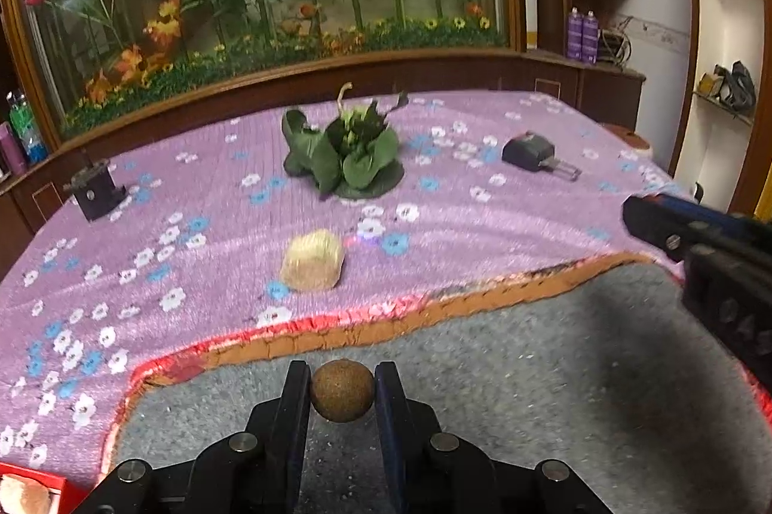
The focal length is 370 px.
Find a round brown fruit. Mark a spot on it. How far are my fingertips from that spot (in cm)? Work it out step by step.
Where the fingertips would meet: at (339, 382), depth: about 13.1 cm
Round brown fruit: at (343, 385), depth: about 11.1 cm
Forward = object depth - fingertip depth = 11.1 - 13.1 = -2.0 cm
Right of the fingertips: about 0.1 cm
Down from the fingertips: about -0.4 cm
Straight-line distance = sqrt(forward^2 + right^2 + down^2) = sqrt((-2.0)^2 + 0.1^2 + (-0.4)^2) = 2.0 cm
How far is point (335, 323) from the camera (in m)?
0.210
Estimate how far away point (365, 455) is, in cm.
15.7
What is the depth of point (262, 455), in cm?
7.2
